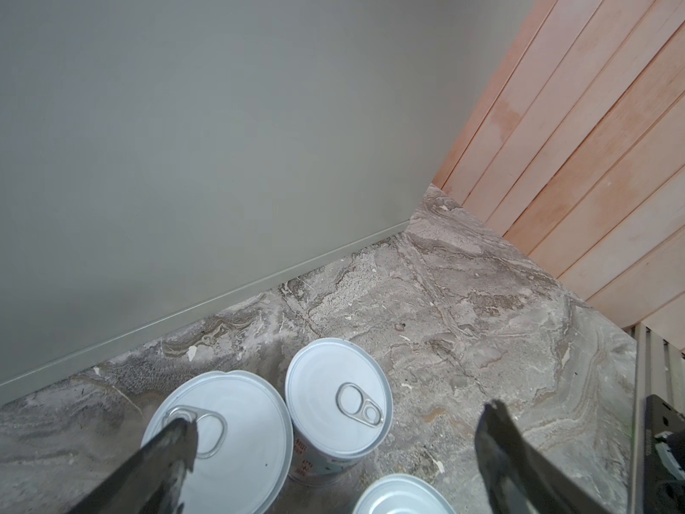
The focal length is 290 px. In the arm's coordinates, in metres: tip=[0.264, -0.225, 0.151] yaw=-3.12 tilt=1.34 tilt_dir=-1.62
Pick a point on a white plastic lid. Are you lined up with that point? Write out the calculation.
White plastic lid: at (236, 480)
Where the gripper would land if it went straight down: (283, 500)
Gap right in the picture ≈ -0.024 m
Gap up in the picture ≈ 0.007 m
Picture right, in the arm's axes = (cos(yaw), sin(yaw)) = (cos(-3.12), sin(-3.12)) = (-1.000, -0.022)
Picture up, in the arm's axes = (-sin(yaw), cos(yaw)) = (0.022, -1.000)
Move = gap right * picture right + gap up * picture up = -0.024 * (-1.000, -0.022) + 0.007 * (0.022, -1.000) = (0.024, -0.006) m
Goal = tip + move = (0.264, -0.225) + (0.024, -0.006) = (0.288, -0.231) m
Distance to move = sqrt(0.024^2 + (-0.006)^2) = 0.025 m
Lined up (within 0.02 m)? 0.025 >= 0.02, so no
